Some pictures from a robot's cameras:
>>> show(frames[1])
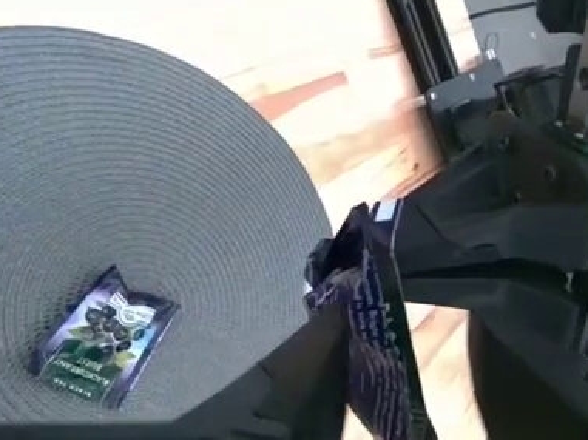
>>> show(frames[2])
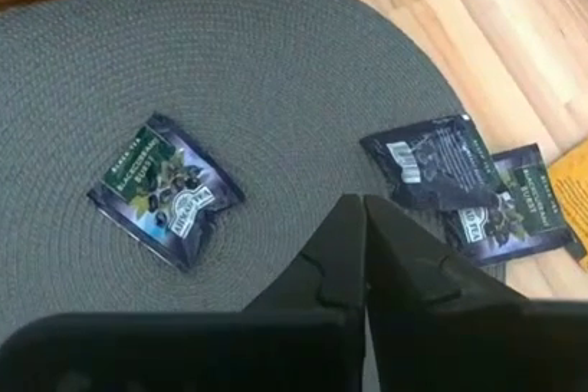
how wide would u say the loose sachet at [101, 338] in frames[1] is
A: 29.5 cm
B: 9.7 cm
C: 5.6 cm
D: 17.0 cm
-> C
